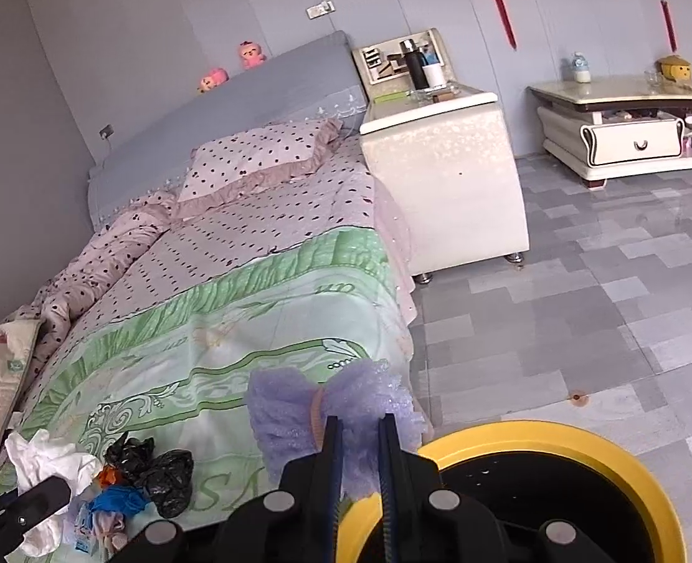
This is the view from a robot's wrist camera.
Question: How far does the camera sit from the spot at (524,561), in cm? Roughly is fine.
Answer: About 6 cm from the camera.

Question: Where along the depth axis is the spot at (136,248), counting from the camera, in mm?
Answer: The depth is 1639 mm.

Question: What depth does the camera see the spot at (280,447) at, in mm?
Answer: Its depth is about 149 mm.

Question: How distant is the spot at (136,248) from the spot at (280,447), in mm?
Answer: Around 1796 mm, point to point.

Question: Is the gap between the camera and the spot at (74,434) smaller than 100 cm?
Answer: Yep

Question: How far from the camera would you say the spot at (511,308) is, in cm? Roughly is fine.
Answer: I'd estimate 112 cm.

